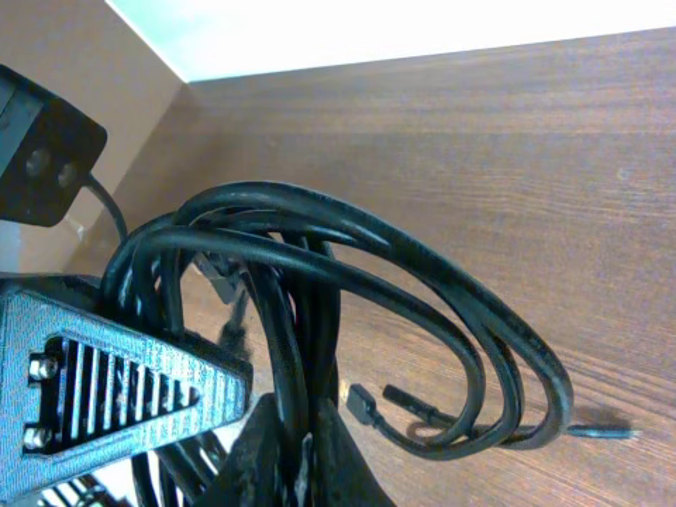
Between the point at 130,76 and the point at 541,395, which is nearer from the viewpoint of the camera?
the point at 541,395

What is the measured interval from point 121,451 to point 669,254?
0.454 meters

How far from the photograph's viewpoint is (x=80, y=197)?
897 mm

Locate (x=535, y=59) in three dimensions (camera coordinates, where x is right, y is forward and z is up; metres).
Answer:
(0.247, 0.591, 0.244)

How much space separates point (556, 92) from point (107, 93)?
2.761ft

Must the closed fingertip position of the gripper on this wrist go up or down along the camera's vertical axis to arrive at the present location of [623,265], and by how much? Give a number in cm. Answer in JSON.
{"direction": "up", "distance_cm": 2.4}

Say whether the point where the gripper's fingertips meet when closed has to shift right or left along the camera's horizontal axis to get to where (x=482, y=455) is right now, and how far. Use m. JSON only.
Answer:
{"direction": "right", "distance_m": 0.131}

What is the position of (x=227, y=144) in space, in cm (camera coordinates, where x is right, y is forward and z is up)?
(-20.7, 83.8, 20.3)

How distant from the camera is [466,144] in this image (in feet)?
1.894

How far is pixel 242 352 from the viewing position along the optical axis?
1.889 feet

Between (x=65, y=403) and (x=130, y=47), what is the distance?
1.019 metres

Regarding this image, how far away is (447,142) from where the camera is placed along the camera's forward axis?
593 millimetres

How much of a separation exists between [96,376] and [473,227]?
448 millimetres

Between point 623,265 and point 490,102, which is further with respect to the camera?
point 490,102

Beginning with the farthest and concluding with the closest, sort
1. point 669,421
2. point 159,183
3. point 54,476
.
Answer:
point 159,183
point 669,421
point 54,476

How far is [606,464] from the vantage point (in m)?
0.364

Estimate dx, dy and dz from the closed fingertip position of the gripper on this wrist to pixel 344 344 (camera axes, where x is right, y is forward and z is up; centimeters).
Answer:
(1.4, 42.3, -6.8)

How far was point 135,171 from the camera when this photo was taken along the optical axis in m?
0.957

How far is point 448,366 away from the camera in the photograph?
0.453 meters

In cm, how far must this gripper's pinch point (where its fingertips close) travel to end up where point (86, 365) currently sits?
7.9

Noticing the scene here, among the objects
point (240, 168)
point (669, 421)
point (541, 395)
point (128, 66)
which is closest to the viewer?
point (669, 421)

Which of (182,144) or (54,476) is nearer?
(54,476)

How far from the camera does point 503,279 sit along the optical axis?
47.3 centimetres

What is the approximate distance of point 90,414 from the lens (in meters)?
0.134

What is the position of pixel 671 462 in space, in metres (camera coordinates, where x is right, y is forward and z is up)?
(0.240, 0.348, -0.152)

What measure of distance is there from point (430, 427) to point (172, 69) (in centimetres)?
95.5

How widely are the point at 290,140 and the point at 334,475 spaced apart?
2.381 feet
